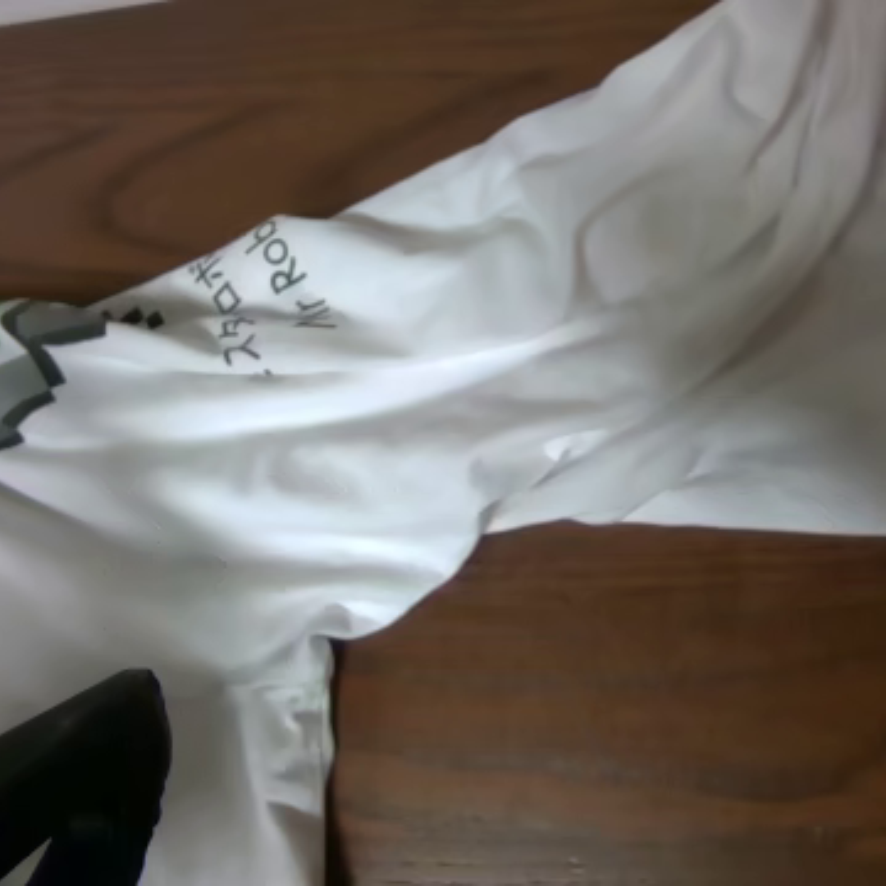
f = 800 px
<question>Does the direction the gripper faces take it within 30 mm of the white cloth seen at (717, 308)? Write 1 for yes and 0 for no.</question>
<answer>0</answer>
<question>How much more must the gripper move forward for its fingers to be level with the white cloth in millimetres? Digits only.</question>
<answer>209</answer>
